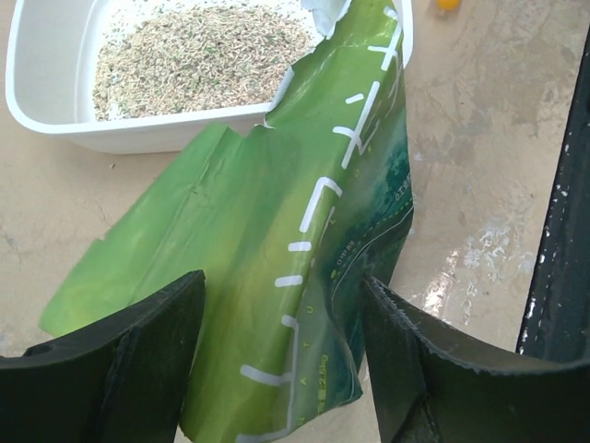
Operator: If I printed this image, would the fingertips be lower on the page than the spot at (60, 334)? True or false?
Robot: false
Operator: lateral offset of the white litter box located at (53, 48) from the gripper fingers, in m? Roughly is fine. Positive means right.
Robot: -0.24
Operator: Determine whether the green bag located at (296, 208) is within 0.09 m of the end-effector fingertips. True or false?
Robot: true
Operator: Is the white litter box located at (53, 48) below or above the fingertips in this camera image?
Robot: above
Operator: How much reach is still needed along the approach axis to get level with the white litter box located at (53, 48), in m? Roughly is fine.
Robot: 0.30
